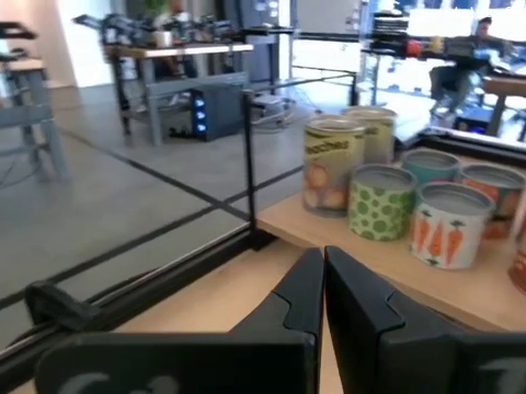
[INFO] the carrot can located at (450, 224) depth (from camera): 30 cm
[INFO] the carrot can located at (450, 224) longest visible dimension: 8 cm
